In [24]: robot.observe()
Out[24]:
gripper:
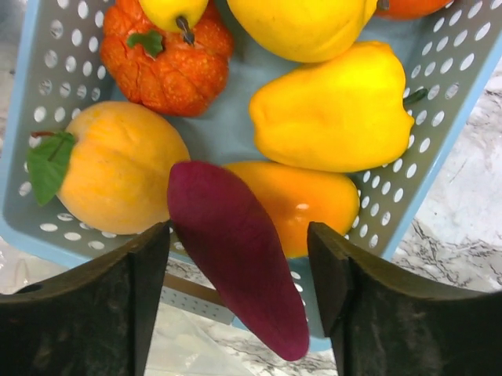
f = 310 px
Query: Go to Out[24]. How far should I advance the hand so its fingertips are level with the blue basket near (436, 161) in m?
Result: about 0.025 m
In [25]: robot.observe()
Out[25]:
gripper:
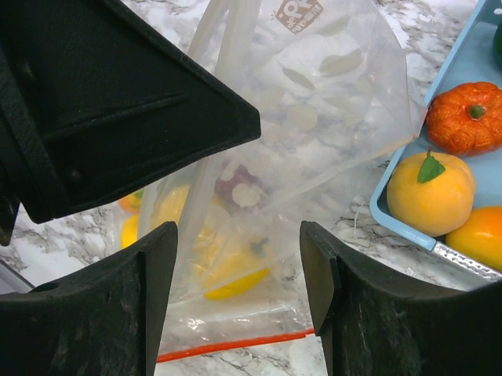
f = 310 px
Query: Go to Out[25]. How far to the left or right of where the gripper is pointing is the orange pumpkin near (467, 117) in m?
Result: 0.224 m to the right
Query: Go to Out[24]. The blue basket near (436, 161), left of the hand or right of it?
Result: right
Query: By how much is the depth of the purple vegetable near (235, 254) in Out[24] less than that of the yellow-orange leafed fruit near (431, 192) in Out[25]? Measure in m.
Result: 0.141 m
